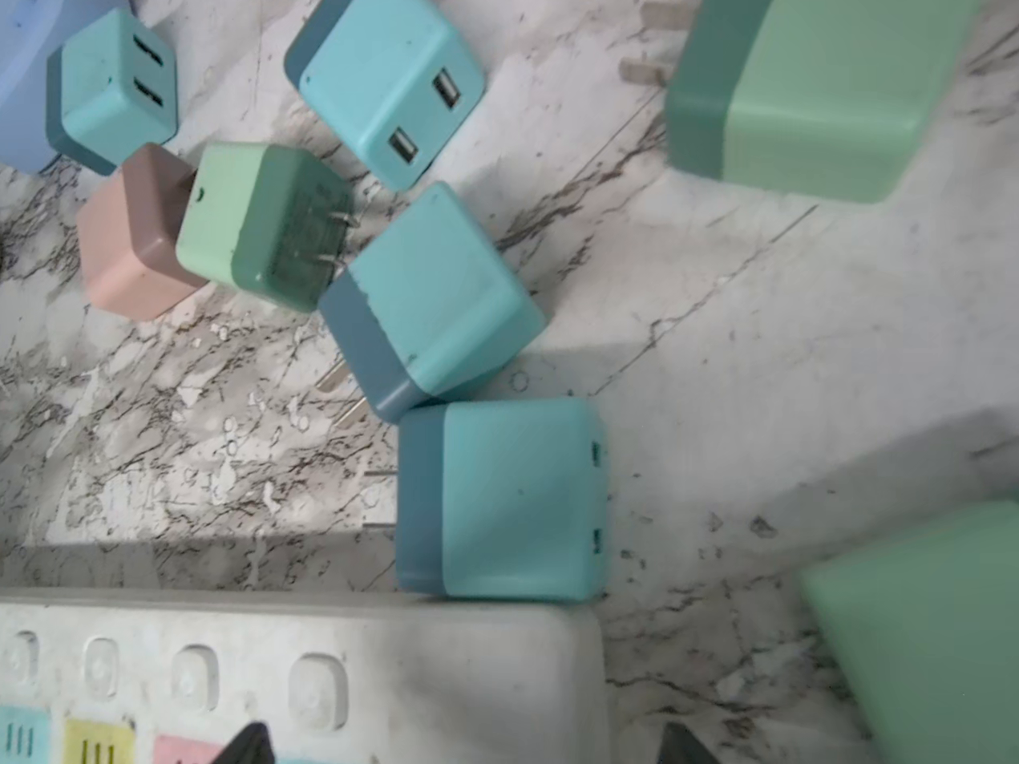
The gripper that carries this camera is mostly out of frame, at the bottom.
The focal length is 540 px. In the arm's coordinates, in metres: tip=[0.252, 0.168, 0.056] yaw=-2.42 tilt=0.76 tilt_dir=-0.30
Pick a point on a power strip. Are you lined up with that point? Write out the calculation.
Power strip: at (474, 656)
Going straight down, the gripper lands at: (482, 741)
Offset right in the picture ≈ -0.002 m
Offset up in the picture ≈ 0.015 m
Picture right, in the arm's axes = (cos(yaw), sin(yaw)) = (cos(-2.42), sin(-2.42)) = (-0.751, -0.661)
Picture up, in the arm's axes = (-sin(yaw), cos(yaw)) = (0.661, -0.751)
Move = offset right · picture right + offset up · picture up = -0.002 · (-0.751, -0.661) + 0.015 · (0.661, -0.751) = (0.011, -0.010) m
New position = tip + move = (0.252, 0.168) + (0.011, -0.010) = (0.263, 0.158) m
Distance to move = √(0.011² + (-0.010)²) = 0.015 m
Lined up (within 0.02 m)? 0.015 < 0.02, so yes
